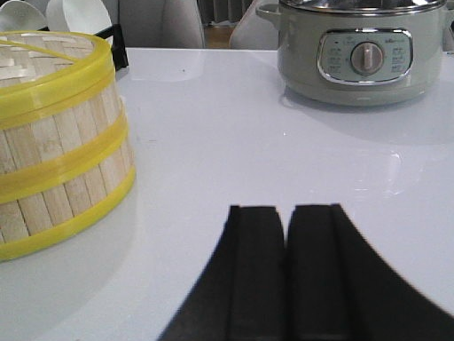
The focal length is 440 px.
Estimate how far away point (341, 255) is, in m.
0.090
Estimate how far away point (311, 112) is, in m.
0.606
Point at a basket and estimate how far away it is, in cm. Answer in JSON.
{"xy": [66, 152], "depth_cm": 36.5}
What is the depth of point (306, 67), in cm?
58.7
